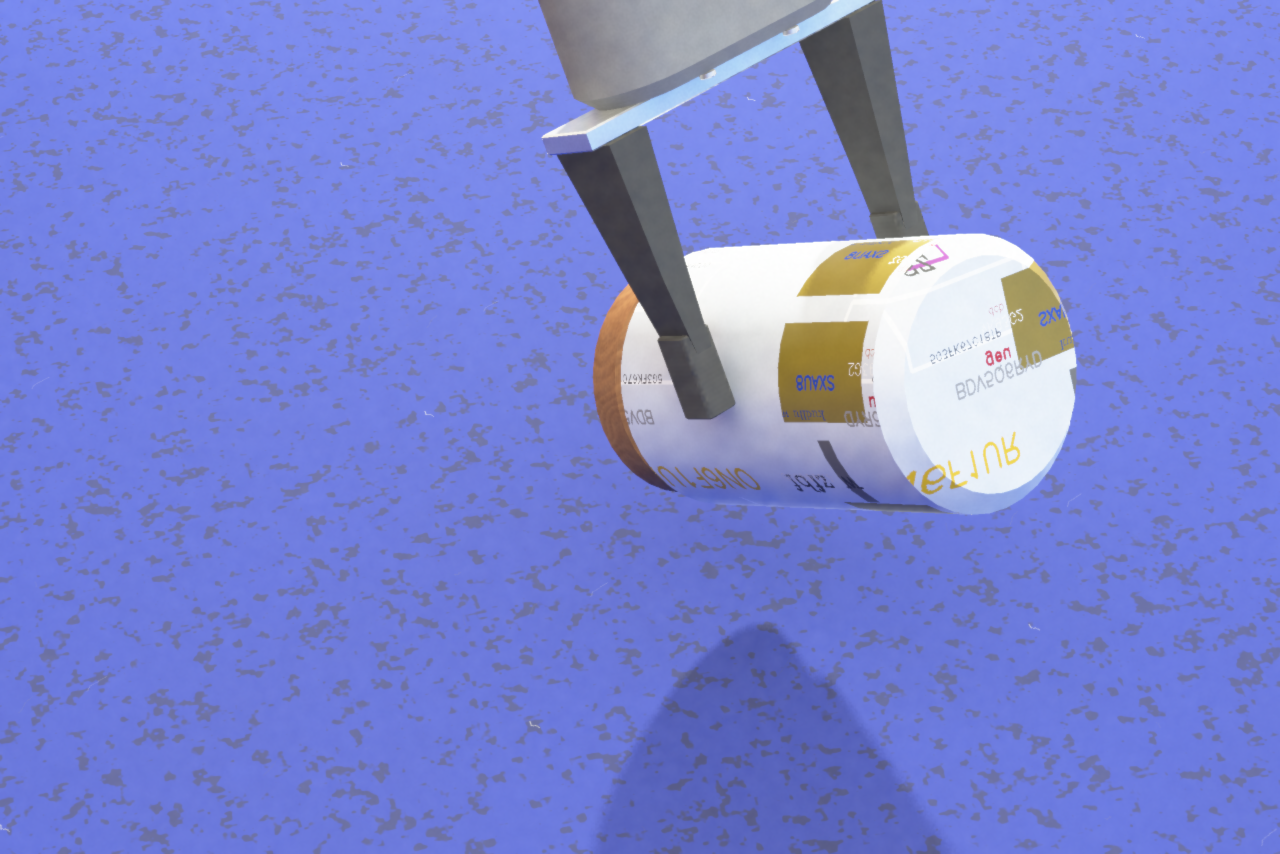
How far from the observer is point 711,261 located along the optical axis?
3.201 feet

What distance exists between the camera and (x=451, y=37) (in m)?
1.290

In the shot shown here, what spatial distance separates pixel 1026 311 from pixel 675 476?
12.6 centimetres

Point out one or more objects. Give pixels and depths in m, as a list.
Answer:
- jar (853, 378): 0.896 m

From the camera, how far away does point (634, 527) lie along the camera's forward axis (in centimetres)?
104.8

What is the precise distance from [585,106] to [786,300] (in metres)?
0.337

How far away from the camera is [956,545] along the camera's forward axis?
3.403 ft

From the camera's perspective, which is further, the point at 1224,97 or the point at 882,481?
the point at 1224,97

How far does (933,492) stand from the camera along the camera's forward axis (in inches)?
35.49

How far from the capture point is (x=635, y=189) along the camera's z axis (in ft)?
2.967

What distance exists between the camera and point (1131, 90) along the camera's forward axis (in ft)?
4.088

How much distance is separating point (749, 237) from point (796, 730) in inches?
10.16

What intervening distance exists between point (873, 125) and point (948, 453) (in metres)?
0.117

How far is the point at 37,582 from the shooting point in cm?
103.4

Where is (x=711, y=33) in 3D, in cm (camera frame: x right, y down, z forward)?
(2.0, -11.0, 90.9)

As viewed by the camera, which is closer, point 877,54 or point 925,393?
point 925,393

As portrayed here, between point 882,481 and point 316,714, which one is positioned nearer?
point 882,481

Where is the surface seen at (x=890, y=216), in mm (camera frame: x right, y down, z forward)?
(75, -63, 973)
